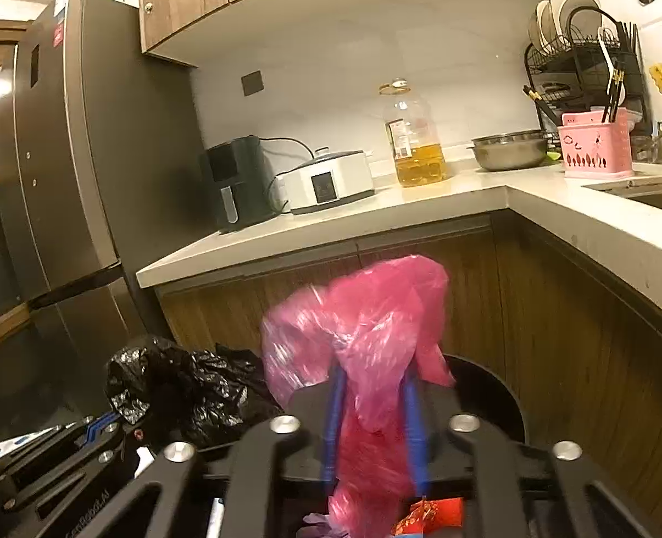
Prompt: In this picture, how far from the camera is the bin near x=505, y=401? Use centimetres. No need to be exact. Tell me briefly.
Response: The camera is 21 centimetres from the bin near x=505, y=401.

Prompt: From this vantage point, how far off is the desk near x=428, y=208? Use centimetres. No need to be exact. Tell me briefly.
Response: It's roughly 66 centimetres from the lens.

Prompt: What distance separates the pink bag near x=368, y=352 from the camera? Use centimetres. No need to be exact. Tell me briefly.
Response: 11 centimetres, roughly.

Prompt: I'm wondering how far the bin near x=505, y=401 is from the desk near x=428, y=208. Use centimetres. No need to be exact. Tell me briefly.
Response: Close to 50 centimetres.

Prompt: In this photo, does pixel x=537, y=346 lie less than 31 centimetres from the point the shot was taken from? Answer yes or no.
Response: No

Prompt: If you measured from the camera, would pixel x=239, y=55 or pixel x=528, y=278 be closer? Tell me briefly.
Response: The closer one is pixel x=528, y=278.

Prompt: How far is pixel x=506, y=244 from me, looking through this camera? Use centimetres. No need to be exact. Tell me briefly.
Response: The camera is 66 centimetres from pixel x=506, y=244.

